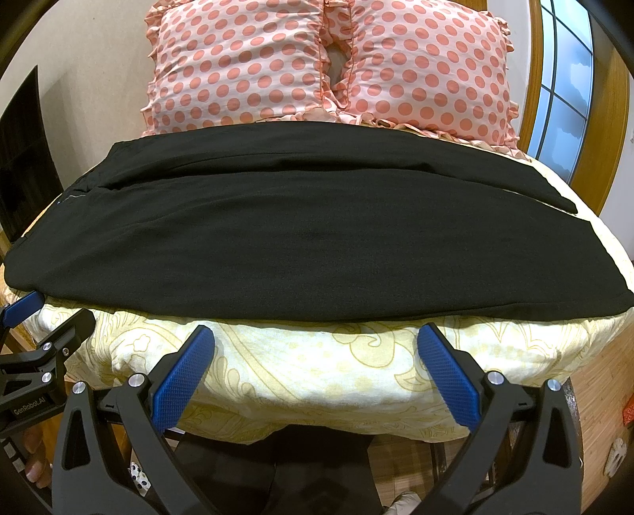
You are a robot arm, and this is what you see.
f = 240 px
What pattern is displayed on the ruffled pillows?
Polka dots

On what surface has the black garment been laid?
It has been laid on a bed with a pale yellow patterned cover.

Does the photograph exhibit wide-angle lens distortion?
Yes, noticeable distortion

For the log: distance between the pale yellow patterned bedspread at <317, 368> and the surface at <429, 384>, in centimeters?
5.5

